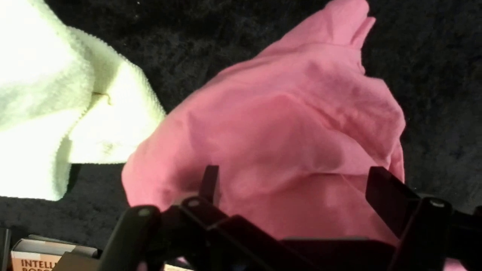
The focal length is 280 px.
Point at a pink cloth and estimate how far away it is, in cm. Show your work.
Location: (292, 121)
Endpoints: (171, 112), (405, 123)
Apparent span = sqrt((405 - 171)^2 + (123 - 112)^2) = 234 px
Physical span: about 14.8 cm
Depth = focal length * physical span / apparent span = 280 * 14.8 / 234 = 17.7 cm
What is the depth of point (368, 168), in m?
0.181
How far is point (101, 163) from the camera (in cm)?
21.3
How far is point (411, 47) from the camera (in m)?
0.190
